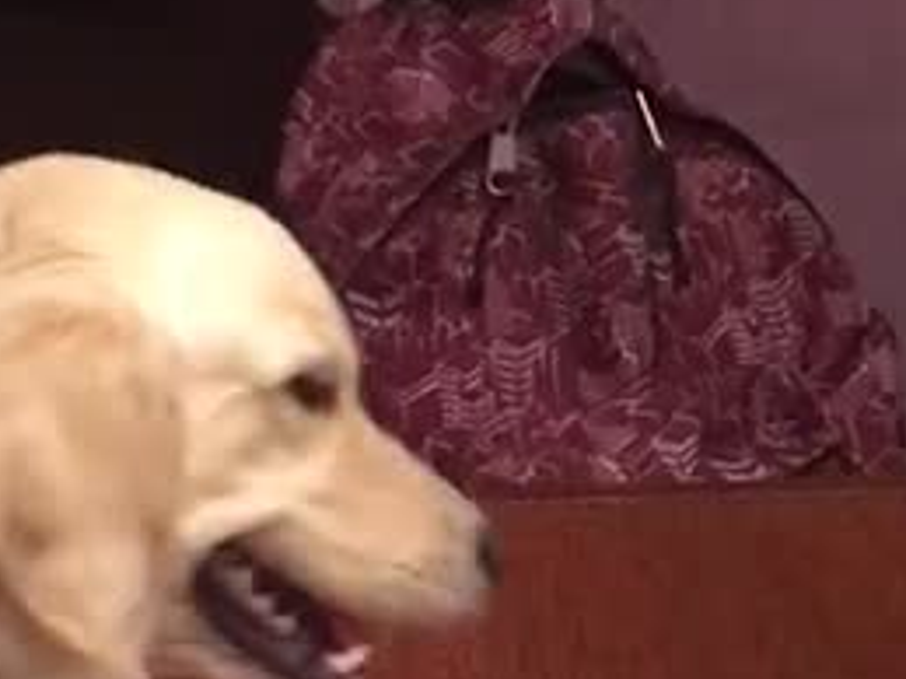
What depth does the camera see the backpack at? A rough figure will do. 2.7 m.
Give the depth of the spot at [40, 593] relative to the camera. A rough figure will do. 1.8 m, roughly.
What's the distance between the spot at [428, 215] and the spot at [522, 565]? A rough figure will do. 0.6 m or so.
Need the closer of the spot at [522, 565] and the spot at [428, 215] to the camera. I'd say the spot at [522, 565].
